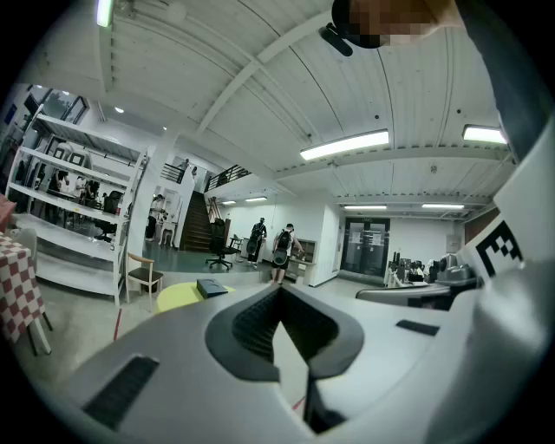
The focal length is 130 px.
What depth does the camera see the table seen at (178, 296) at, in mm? 608 mm, roughly.
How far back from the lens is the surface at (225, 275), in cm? Close to 238.6 cm.
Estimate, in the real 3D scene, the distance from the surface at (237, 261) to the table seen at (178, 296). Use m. ~3.055 m
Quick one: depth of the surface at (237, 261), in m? Roughly 3.530 m.
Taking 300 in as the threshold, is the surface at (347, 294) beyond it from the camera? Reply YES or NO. NO
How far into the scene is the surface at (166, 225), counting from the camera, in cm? The depth is 313.3 cm.
